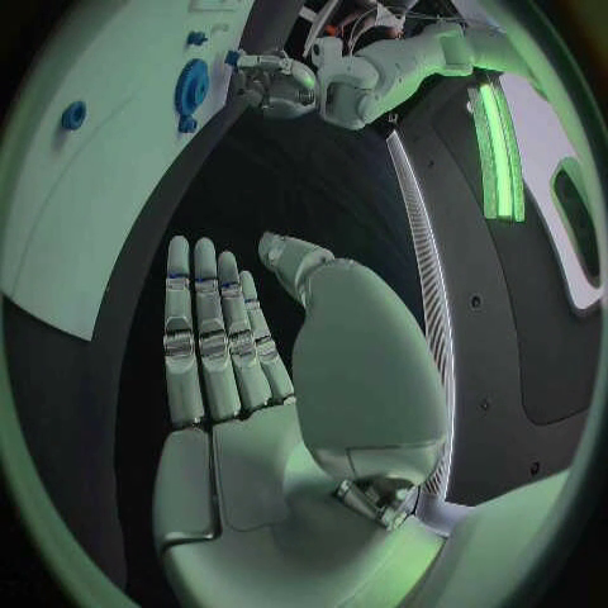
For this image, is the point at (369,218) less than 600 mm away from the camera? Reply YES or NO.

NO

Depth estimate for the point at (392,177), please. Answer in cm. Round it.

167 cm

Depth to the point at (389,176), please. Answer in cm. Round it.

163 cm

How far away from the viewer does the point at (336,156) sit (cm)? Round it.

115 cm

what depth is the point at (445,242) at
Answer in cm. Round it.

124 cm

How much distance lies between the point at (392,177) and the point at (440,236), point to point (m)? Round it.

0.82 m

